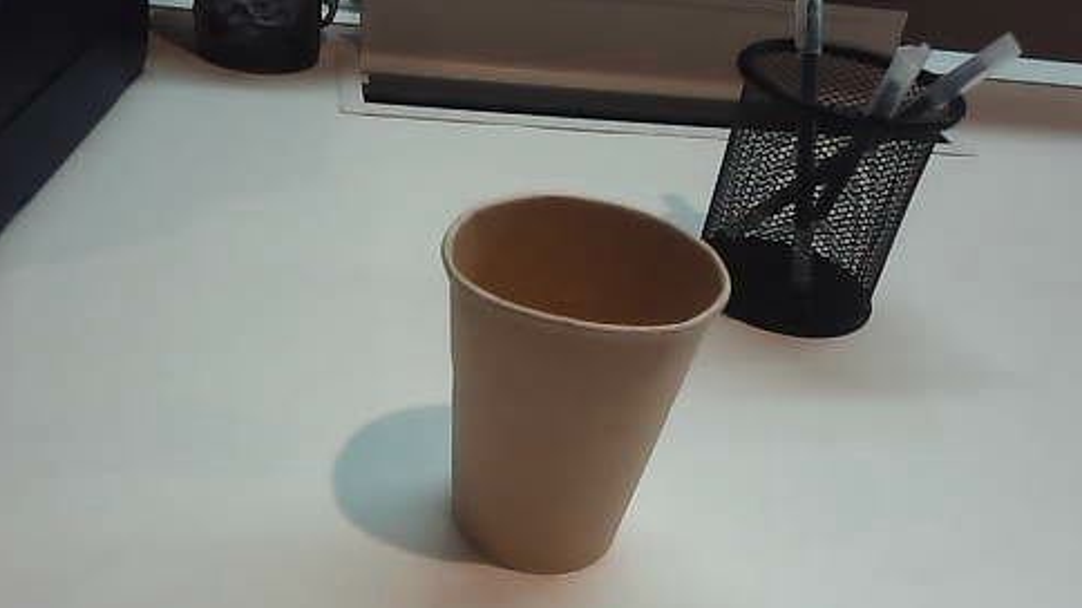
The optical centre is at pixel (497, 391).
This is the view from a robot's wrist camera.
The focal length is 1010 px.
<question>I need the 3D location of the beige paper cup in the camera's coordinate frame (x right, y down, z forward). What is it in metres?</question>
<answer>(0.027, -0.028, 0.312)</answer>
